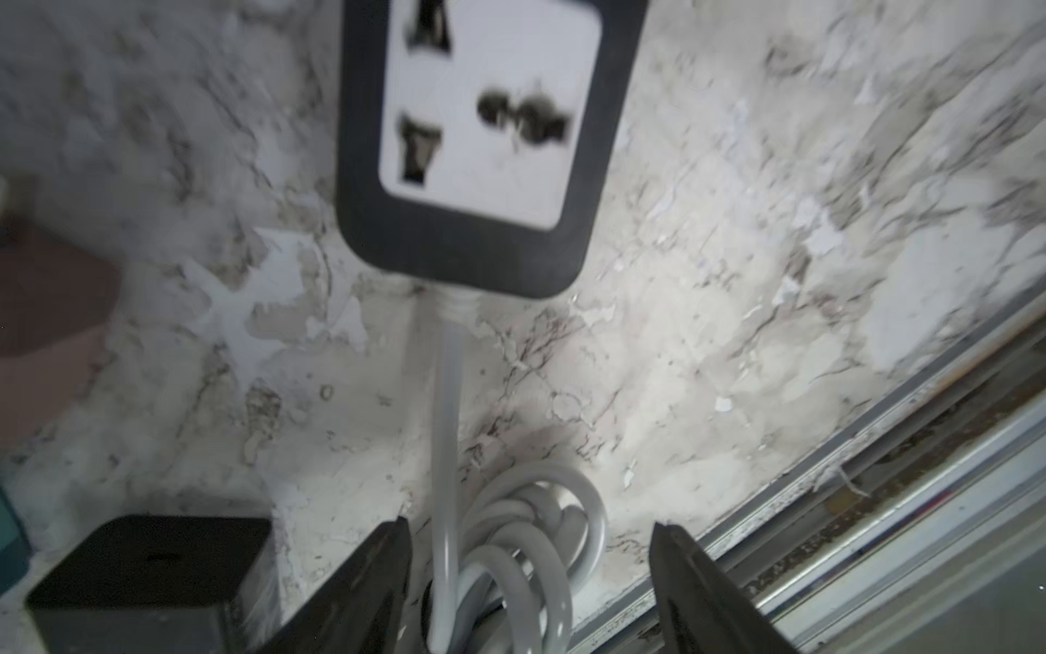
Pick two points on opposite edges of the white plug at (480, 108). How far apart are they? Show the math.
True span ~ 3.5 cm
Edge pixels: (382, 100), (582, 117)
Span in pixels = sqrt((582 - 382)**2 + (117 - 100)**2) = 201 px
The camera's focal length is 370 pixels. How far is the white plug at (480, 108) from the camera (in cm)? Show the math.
Distance = focal length * true span / span in pixels = 370 * 3.5 / 201 = 6.4 cm
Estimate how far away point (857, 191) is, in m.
0.113
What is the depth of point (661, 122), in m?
0.098
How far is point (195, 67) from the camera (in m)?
0.081
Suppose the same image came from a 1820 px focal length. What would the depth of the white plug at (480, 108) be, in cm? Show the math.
Distance = focal length * true span / span in pixels = 1820 * 3.5 / 201 = 31.7 cm
